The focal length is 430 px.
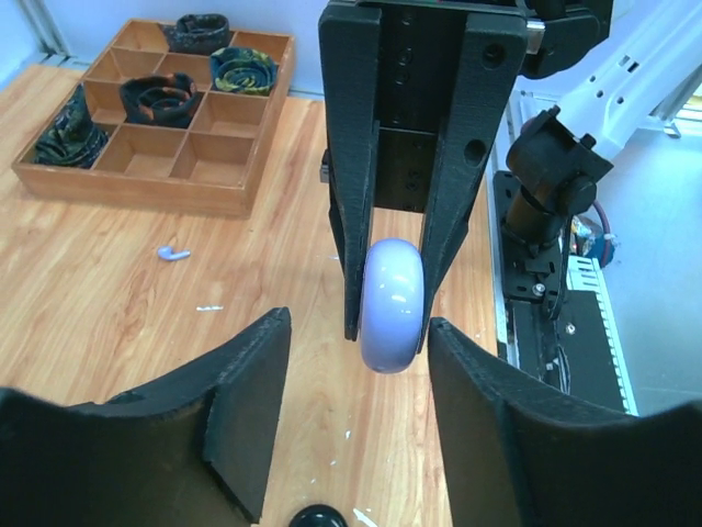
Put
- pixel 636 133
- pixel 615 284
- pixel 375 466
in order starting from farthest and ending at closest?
pixel 636 133
pixel 615 284
pixel 375 466

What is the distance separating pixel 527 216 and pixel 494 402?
1.425 feet

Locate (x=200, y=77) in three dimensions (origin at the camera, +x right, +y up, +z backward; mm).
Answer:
(-229, 276, -617)

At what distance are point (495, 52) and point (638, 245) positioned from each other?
1.596 feet

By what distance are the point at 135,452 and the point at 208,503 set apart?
0.031m

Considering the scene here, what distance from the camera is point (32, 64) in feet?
2.181

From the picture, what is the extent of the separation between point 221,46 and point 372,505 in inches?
24.52

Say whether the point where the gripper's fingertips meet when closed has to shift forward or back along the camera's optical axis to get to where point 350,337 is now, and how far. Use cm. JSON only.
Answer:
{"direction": "forward", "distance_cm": 2.8}

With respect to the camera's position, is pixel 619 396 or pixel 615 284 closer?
pixel 619 396

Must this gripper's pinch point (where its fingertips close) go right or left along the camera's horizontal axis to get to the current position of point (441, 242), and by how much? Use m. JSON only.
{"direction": "right", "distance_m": 0.033}

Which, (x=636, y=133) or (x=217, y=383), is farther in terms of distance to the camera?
(x=636, y=133)

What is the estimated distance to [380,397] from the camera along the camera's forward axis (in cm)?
39.4

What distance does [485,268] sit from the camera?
1.603ft

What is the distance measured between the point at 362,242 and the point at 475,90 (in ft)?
0.224

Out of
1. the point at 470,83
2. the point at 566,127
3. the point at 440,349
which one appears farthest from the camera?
the point at 566,127

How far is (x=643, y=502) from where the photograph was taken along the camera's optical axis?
0.041 meters

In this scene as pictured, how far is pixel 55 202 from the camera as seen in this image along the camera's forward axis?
0.504 m

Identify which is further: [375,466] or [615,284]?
[615,284]

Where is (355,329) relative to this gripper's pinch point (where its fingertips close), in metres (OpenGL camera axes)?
(0.000, -0.007, -0.026)

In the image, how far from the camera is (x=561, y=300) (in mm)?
434

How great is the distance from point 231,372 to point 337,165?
0.100 m

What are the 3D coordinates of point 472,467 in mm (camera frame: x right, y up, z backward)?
(23, -41, -87)

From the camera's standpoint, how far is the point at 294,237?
0.496 meters

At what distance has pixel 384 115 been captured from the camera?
0.180 metres

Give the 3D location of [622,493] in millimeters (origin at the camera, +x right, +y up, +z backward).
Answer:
(27, -23, -44)

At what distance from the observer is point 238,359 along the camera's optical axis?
9.7 centimetres

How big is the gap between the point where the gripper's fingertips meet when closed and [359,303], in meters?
0.023
